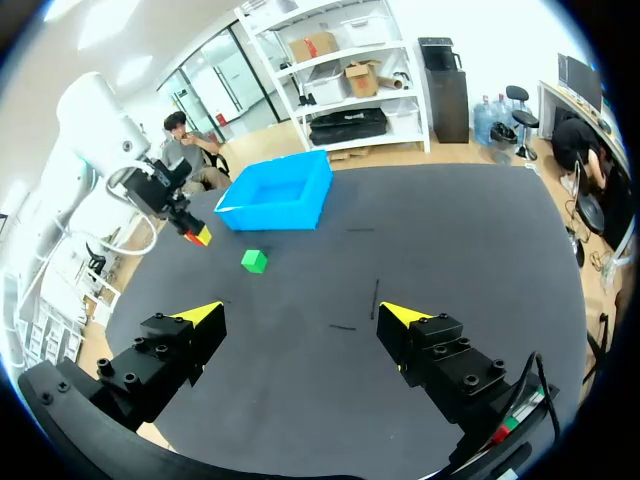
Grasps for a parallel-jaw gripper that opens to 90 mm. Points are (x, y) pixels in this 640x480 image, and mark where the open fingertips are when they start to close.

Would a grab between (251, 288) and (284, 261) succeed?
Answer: No

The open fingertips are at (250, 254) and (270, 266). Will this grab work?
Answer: Yes

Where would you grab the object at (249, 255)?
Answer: [[240, 264], [275, 265]]

